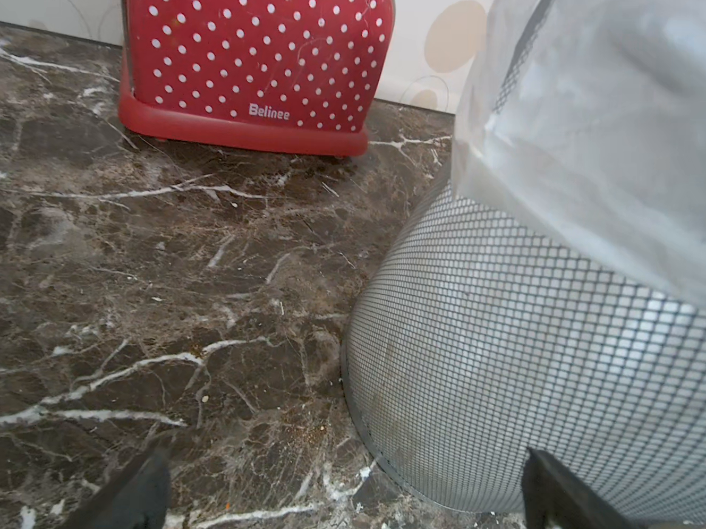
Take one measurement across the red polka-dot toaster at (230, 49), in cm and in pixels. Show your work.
Real size ≈ 24.7 cm
Edge pixels: (124, 47), (386, 53)
Apparent size = √((386 − 124)² + (53 − 47)²) = 262 px
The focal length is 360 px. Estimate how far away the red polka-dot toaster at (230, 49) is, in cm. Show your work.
Distance from the camera = focal length × real size ÷ apparent size = 360 × 24.7 ÷ 262 = 33.9 cm
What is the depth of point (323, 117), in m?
0.403
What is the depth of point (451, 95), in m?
0.662
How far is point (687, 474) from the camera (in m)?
0.130
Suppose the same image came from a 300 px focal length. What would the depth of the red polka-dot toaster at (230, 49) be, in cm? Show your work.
Distance from the camera = focal length × real size ÷ apparent size = 300 × 24.7 ÷ 262 = 28.3 cm
